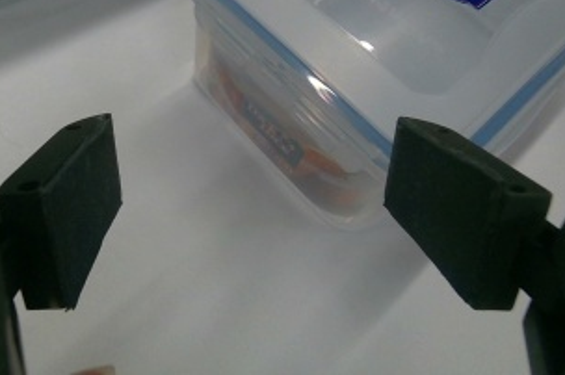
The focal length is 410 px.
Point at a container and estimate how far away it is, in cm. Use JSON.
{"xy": [367, 26], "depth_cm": 13.9}
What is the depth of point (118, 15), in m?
0.222
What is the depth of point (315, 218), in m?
0.176
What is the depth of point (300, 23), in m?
0.137
